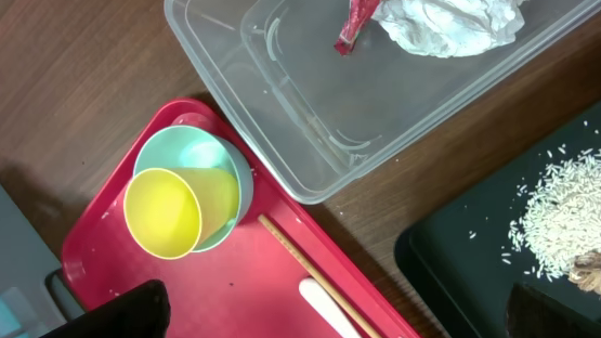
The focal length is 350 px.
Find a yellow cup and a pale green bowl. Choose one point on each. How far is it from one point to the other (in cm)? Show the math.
Yellow cup: at (182, 200), depth ≈ 31.4 cm
Pale green bowl: at (182, 146), depth ≈ 34.9 cm
Gap across the image ≈ 5.3 cm
Depth gap = 34.9 − 31.4 = 3.5 cm
Straight-line distance = √(gap across the image² + depth gap²) = √(5.3² + 3.5²) = 6.4 cm
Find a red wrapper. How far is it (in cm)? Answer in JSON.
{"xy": [363, 8], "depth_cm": 28.7}
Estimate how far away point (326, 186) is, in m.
0.249
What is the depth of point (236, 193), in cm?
33.4
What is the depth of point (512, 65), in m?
0.195
